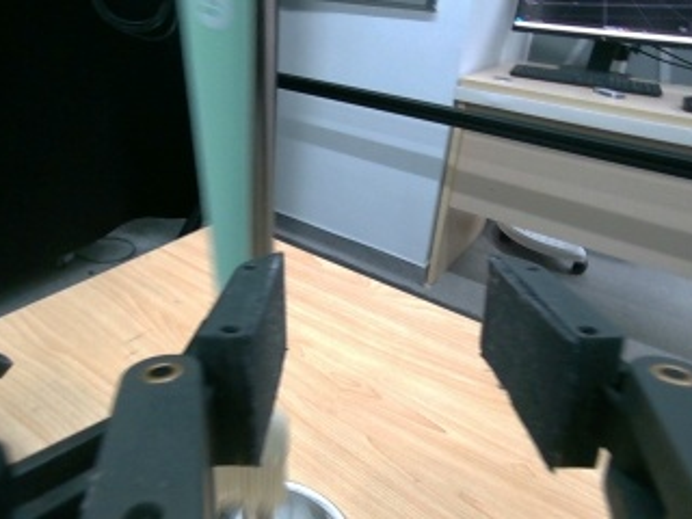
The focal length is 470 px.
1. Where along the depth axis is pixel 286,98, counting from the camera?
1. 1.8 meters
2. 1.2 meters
1
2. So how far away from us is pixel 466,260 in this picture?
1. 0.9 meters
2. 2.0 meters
2
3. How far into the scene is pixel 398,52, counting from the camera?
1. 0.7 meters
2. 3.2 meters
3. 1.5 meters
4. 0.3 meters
3
